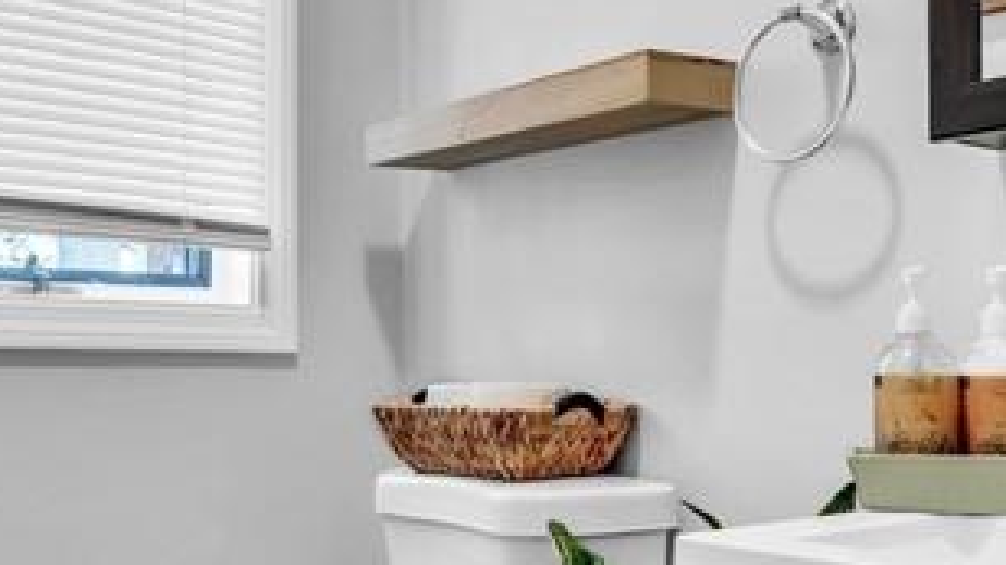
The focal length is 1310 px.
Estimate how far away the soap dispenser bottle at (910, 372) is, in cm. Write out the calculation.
Edges: (915, 269), (915, 455)
Real span ≈ 18.2 cm
Span in pixels = 455 - 269 = 186 px
Depth = focal length × real span / span in pixels = 1310 × 18.2 / 186 = 128.2 cm
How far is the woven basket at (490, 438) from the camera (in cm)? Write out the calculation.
Edges: (381, 436), (636, 429)
Real span ≈ 33.8 cm
Span in pixels = √((636 - 381)² + (436 - 429)²) = 255 px
Depth = focal length × real span / span in pixels = 1310 × 33.8 / 255 = 173.6 cm
